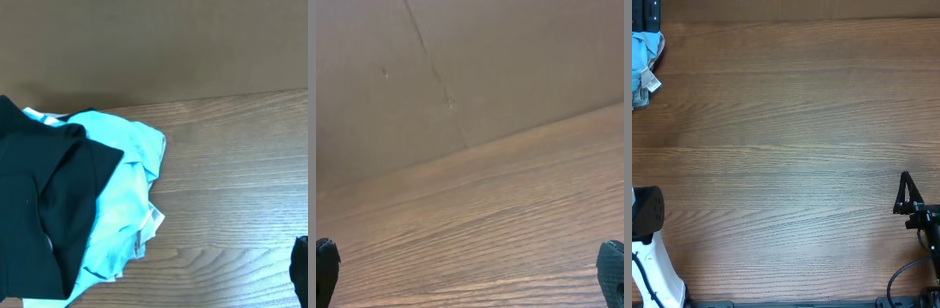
Q1. How far is the black shirt @ column 22, row 204 from my fingertips?
(A) 0.248 m
(B) 0.445 m
A1. A

